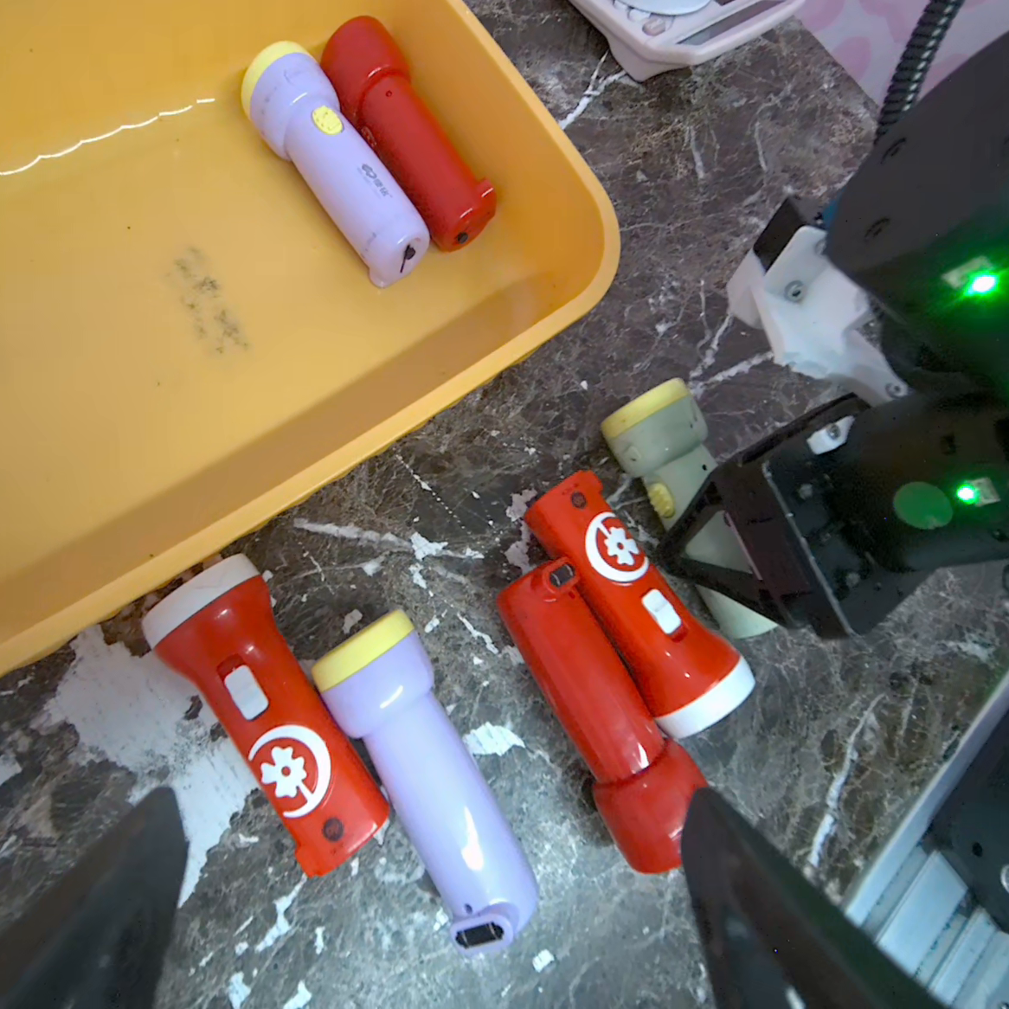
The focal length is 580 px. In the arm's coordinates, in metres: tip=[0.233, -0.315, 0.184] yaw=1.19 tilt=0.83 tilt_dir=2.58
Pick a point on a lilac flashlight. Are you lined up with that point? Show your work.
Lilac flashlight: pixel (429, 781)
Going straight down, the gripper lands at: (364, 752)
Offset right in the image ≈ 0.025 m
Offset up in the image ≈ -0.009 m
Image right, in the arm's axes = (cos(yaw), sin(yaw)) = (cos(1.19), sin(1.19)) = (0.372, 0.928)
Image up, in the arm's axes = (-sin(yaw), cos(yaw)) = (-0.928, 0.372)
Move = offset right × image right + offset up × image up = 0.025 × (0.372, 0.928) + (-0.009) × (-0.928, 0.372) = (0.018, 0.020) m
Goal = tip + move = (0.233, -0.315) + (0.018, 0.020) = (0.251, -0.295) m
Distance to move = √(0.018² + 0.020²) = 0.027 m
Lined up (within 0.02 m)? 0.027 ≥ 0.02, so no
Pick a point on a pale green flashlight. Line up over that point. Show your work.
Pale green flashlight: pixel (658, 439)
Going straight down, the gripper lands at: (364, 752)
Offset right in the image ≈ 0.140 m
Offset up in the image ≈ 0.132 m
Image right, in the arm's axes = (cos(yaw), sin(yaw)) = (cos(1.19), sin(1.19)) = (0.372, 0.928)
Image up, in the arm's axes = (-sin(yaw), cos(yaw)) = (-0.928, 0.372)
Move = offset right × image right + offset up × image up = 0.140 × (0.372, 0.928) + 0.132 × (-0.928, 0.372) = (-0.070, 0.179) m
Goal = tip + move = (0.233, -0.315) + (-0.070, 0.179) = (0.163, -0.136) m
Distance to move = √((-0.070)² + 0.179²) = 0.192 m
Lined up already (within 0.02 m)? 0.192 ≥ 0.02, so no
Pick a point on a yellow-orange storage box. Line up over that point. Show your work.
Yellow-orange storage box: pixel (599, 240)
Going straight down, the gripper lands at: (364, 752)
Offset right in the image ≈ 0.097 m
Offset up in the image ≈ 0.206 m
Image right, in the arm's axes = (cos(yaw), sin(yaw)) = (cos(1.19), sin(1.19)) = (0.372, 0.928)
Image up, in the arm's axes = (-sin(yaw), cos(yaw)) = (-0.928, 0.372)
Move = offset right × image right + offset up × image up = 0.097 × (0.372, 0.928) + 0.206 × (-0.928, 0.372) = (-0.155, 0.167) m
Goal = tip + move = (0.233, -0.315) + (-0.155, 0.167) = (0.078, -0.148) m
Distance to move = √((-0.155)² + 0.167²) = 0.228 m
Lined up already (within 0.02 m)? 0.228 ≥ 0.02, so no
